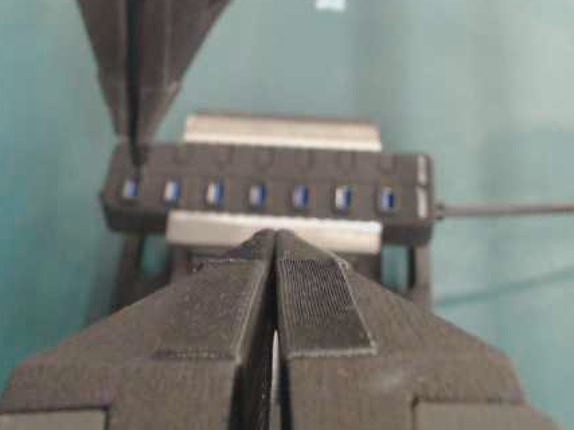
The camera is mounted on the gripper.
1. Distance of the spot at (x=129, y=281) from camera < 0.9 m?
Yes
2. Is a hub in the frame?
Yes
